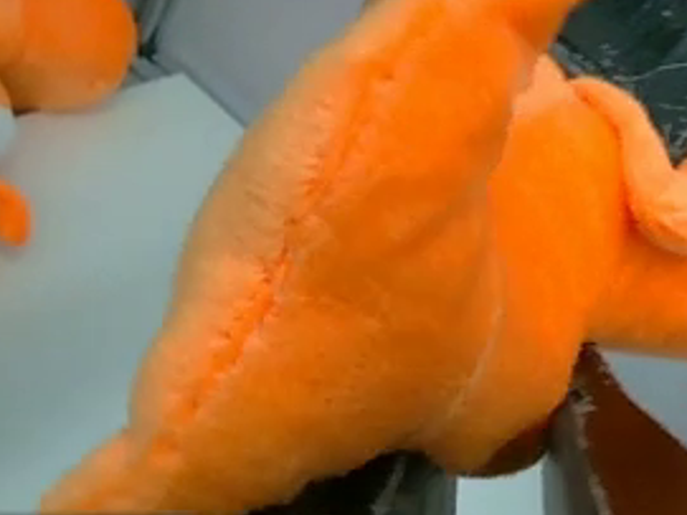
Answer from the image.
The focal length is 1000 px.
Q: Which sits further from the lens, the spot at pixel (196, 115) or the spot at pixel (328, 183)?
1) the spot at pixel (328, 183)
2) the spot at pixel (196, 115)
A: 2
Q: Compare the depth of the spot at pixel (125, 64) and the spot at pixel (29, 437); which is closer to the camera?
1) the spot at pixel (29, 437)
2) the spot at pixel (125, 64)
A: 1
Q: Of the spot at pixel (112, 404) and the spot at pixel (244, 358), which lies nearer to the camera?
1) the spot at pixel (112, 404)
2) the spot at pixel (244, 358)
A: 2
Q: How much distance separates the camera from the spot at pixel (171, 221)?
1) 76.9 cm
2) 238.4 cm
3) 135.4 cm
A: 1
Q: How distant is the spot at pixel (29, 437) from the spot at pixel (196, 115)?
1) 53.7 cm
2) 36.0 cm
A: 2
